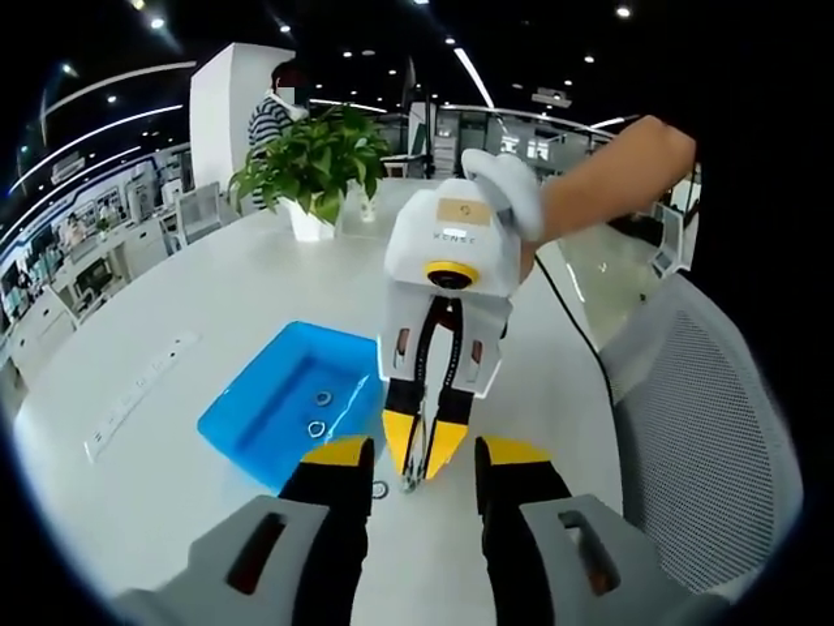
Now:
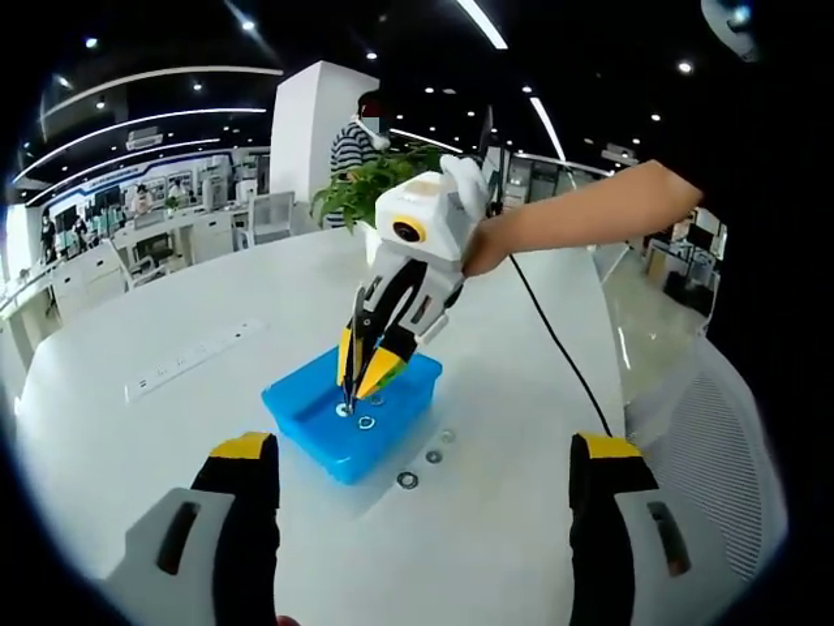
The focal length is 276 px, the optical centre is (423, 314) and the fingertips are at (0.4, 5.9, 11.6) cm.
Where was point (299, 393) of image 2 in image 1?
[237, 411]
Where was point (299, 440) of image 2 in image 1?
[243, 466]
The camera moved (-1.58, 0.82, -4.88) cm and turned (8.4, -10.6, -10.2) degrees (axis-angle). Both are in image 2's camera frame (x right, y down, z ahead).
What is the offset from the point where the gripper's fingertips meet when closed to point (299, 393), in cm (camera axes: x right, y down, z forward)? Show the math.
Match in image 1: (237, 411)
Lens distortion: too large to triangulate
Depth by eye ≈ 27.4 cm
Right of the camera ≈ -13.7 cm
Down from the camera ≈ 8.7 cm
Offset = (right, down, depth) - fingertips = (-13.7, 8.7, 27.4) - (0.4, 5.9, 11.6) = (-14.1, 2.8, 15.8) cm
Between the fingers? no
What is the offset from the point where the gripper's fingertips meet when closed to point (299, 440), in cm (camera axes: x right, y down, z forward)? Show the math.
Match in image 1: (243, 466)
Lens distortion: too large to triangulate
Depth by eye ≈ 21.4 cm
Right of the camera ≈ -11.3 cm
Down from the camera ≈ 11.4 cm
Offset = (right, down, depth) - fingertips = (-11.3, 11.4, 21.4) - (0.4, 5.9, 11.6) = (-11.7, 5.5, 9.8) cm
Between the fingers? no
